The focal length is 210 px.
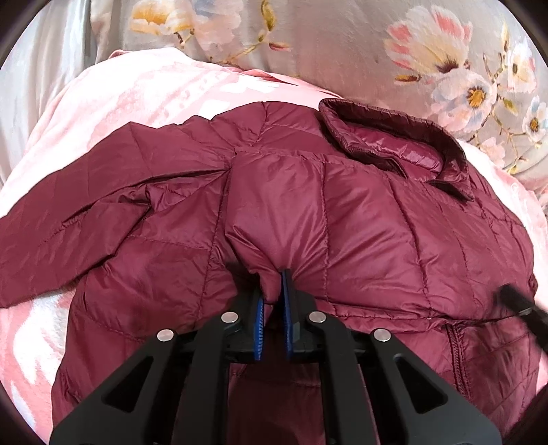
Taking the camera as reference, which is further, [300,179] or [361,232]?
[300,179]

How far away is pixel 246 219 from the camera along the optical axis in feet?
0.390

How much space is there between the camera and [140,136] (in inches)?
6.37

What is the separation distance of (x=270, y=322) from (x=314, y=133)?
0.631 feet

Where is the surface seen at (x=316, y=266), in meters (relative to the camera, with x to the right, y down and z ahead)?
(0.023, 0.024, 0.110)

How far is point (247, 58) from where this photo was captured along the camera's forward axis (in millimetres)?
345

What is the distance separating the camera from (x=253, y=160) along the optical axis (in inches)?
6.06

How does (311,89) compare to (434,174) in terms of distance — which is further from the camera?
(311,89)

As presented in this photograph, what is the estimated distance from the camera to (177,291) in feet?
0.316

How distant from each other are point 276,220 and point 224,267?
0.040 metres

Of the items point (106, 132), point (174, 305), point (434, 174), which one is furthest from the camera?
point (434, 174)

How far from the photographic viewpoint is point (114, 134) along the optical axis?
15.9 cm

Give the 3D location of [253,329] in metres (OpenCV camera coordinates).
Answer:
(-0.008, 0.040, 0.072)

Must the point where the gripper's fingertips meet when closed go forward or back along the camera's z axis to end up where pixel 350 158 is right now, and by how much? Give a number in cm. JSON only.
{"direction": "forward", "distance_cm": 6.7}

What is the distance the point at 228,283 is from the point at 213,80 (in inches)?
14.14

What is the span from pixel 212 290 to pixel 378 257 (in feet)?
0.312

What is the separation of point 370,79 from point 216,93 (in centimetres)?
29.1

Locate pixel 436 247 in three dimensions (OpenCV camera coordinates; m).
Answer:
(0.122, 0.019, 0.123)

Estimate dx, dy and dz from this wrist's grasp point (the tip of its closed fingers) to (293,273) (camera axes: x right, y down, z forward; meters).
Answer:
(0.011, -0.008, -0.023)

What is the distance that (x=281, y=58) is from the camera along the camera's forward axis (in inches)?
13.06

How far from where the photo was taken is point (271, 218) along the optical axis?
0.122 meters

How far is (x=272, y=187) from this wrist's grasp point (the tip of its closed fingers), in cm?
5.8

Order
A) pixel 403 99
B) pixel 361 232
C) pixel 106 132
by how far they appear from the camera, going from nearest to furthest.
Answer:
pixel 361 232 → pixel 106 132 → pixel 403 99

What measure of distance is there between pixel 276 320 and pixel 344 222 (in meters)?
0.072

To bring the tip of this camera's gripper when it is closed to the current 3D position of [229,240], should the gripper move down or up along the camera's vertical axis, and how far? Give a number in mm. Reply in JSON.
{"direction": "up", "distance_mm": 24}

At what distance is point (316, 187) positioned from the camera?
14.6cm
